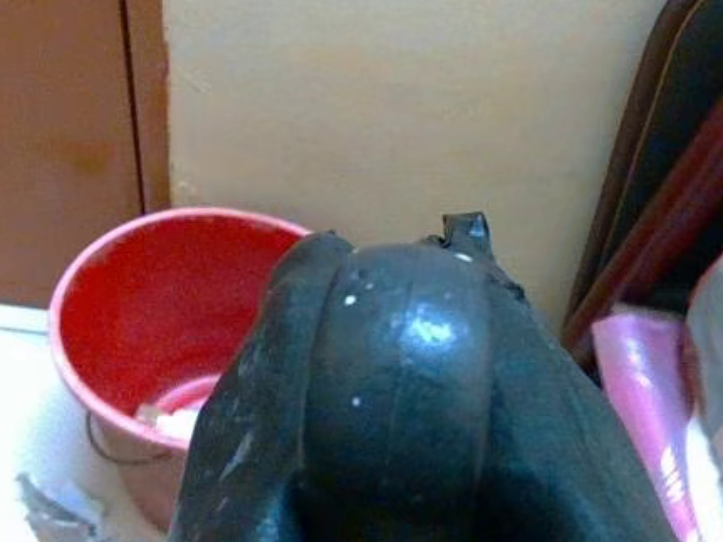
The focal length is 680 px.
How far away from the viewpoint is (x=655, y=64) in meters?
0.516

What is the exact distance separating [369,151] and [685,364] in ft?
1.076

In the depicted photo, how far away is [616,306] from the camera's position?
1.955 ft

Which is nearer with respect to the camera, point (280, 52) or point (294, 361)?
point (294, 361)

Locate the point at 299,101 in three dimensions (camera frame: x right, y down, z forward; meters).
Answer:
(-0.059, -0.159, 0.620)

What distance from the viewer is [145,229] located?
2.089 feet

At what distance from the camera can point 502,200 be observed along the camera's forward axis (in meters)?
0.675

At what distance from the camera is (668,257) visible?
0.557 meters

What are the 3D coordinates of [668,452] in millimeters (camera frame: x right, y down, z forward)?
(221, 130, 508)

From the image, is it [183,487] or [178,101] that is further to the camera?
[178,101]

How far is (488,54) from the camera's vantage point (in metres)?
0.567

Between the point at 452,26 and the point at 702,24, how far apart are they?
0.608 ft

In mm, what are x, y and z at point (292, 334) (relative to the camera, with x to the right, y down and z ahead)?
(-7, 6, 67)

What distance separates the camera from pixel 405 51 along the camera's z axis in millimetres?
571

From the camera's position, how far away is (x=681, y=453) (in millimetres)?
508

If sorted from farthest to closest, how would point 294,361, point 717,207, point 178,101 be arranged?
1. point 178,101
2. point 717,207
3. point 294,361

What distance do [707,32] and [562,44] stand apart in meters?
0.107

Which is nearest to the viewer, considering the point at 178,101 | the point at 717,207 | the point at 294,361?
the point at 294,361

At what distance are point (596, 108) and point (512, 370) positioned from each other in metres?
0.585

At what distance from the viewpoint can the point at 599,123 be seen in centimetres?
60.5

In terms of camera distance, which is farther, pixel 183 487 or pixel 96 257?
pixel 96 257

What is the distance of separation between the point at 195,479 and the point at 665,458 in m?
0.513
